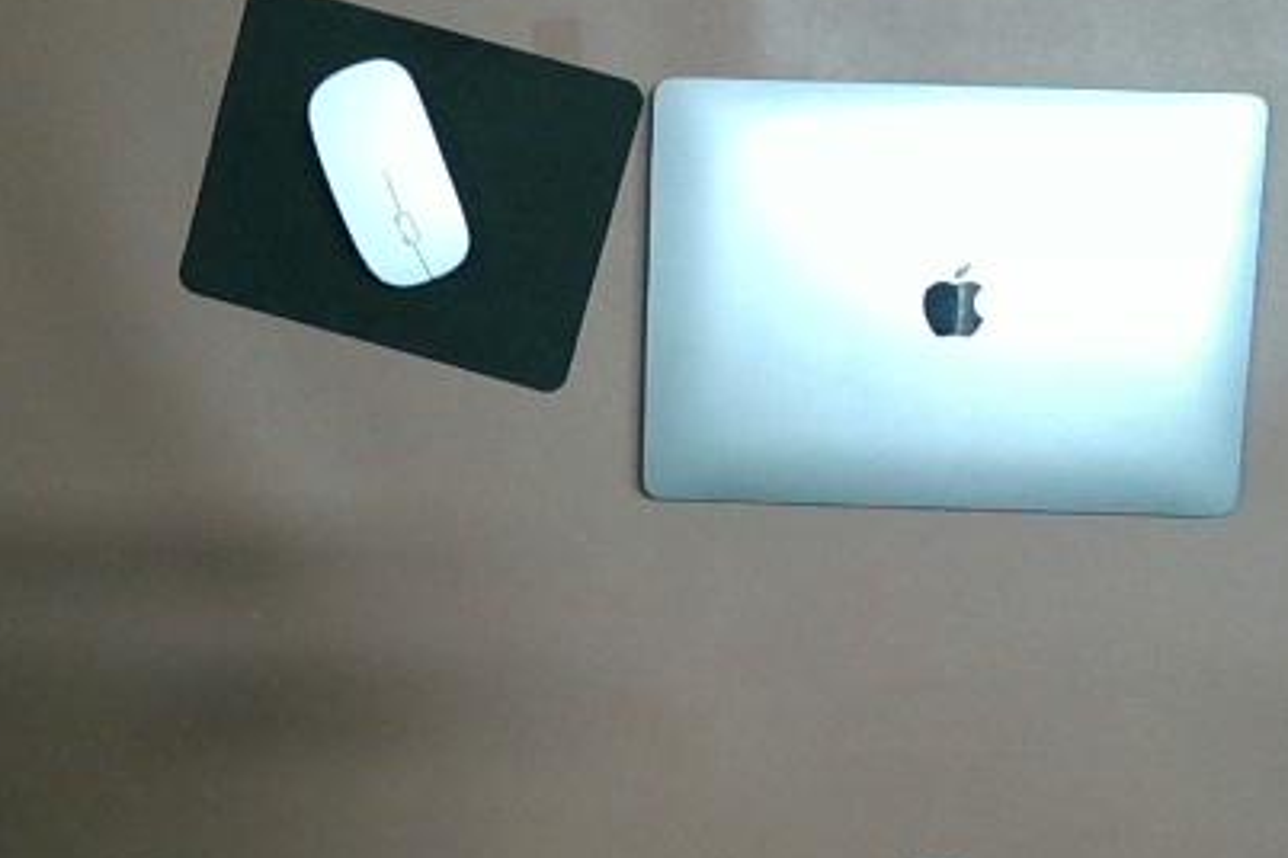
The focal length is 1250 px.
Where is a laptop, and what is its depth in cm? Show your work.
Position in the image: (937, 299)
Edge pixels: (647, 288), (1252, 305)
Apparent size = √((1252 - 647)² + (305 - 288)²) = 605 px
Actual size ≈ 30.3 cm
Depth = focal length · actual size / apparent size = 1250 · 30.3 / 605 = 62.6 cm
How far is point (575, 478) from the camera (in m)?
0.64
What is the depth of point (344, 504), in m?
0.65
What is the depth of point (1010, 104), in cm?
61.4
